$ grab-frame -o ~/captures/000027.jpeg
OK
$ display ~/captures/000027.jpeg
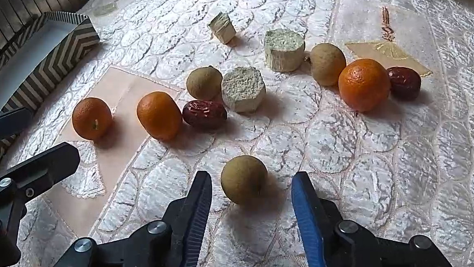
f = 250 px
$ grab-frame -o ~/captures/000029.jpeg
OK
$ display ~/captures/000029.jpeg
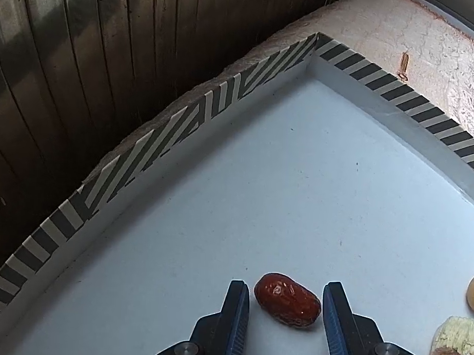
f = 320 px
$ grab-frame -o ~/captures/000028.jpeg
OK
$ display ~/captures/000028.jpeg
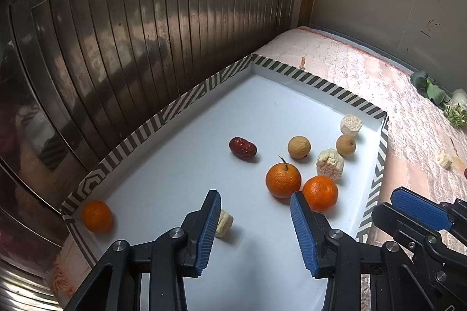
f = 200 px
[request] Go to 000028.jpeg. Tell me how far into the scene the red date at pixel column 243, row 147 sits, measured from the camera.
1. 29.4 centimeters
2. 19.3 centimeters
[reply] 2
